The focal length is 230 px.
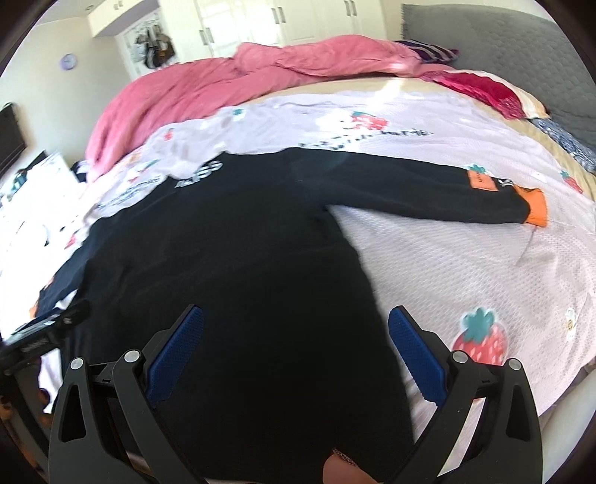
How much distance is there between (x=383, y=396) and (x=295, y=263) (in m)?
0.125

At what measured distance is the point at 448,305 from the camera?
14.5cm

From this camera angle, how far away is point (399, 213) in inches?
8.66

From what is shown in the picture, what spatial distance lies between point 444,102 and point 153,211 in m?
0.770

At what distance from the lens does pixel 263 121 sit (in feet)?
1.727

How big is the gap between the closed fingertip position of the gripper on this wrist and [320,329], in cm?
3.6

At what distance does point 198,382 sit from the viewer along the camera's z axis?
14.6 centimetres

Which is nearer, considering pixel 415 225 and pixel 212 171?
pixel 415 225

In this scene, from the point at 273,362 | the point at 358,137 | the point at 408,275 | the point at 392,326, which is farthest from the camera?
the point at 358,137

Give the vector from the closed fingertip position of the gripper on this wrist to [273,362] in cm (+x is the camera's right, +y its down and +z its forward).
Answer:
(-1.7, 4.6, 1.6)

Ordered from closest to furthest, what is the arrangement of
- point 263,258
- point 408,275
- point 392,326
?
1. point 392,326
2. point 408,275
3. point 263,258

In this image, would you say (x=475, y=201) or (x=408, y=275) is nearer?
(x=408, y=275)

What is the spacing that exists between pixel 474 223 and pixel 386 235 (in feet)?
0.361

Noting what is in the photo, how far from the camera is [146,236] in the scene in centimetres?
29.3

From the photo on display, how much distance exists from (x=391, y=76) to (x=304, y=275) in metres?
1.180

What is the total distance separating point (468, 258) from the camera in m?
0.164

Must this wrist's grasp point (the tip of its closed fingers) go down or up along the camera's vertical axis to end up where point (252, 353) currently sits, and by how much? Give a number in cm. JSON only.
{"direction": "down", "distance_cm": 4.4}

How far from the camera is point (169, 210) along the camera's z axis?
0.326 metres

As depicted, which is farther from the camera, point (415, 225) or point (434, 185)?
point (434, 185)

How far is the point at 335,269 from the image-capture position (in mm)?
178

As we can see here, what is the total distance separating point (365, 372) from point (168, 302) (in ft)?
0.627

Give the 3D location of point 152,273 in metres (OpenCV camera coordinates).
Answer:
(-0.177, 0.035, 0.240)

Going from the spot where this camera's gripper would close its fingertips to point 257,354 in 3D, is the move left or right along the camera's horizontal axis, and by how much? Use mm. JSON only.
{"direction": "left", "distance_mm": 29}

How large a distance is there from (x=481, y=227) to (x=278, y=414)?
261mm

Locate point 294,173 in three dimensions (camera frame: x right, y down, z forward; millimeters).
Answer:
(-2, -98, 301)

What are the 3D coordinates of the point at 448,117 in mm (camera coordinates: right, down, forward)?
(355, -297, 383)

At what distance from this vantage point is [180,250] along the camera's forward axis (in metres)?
0.253
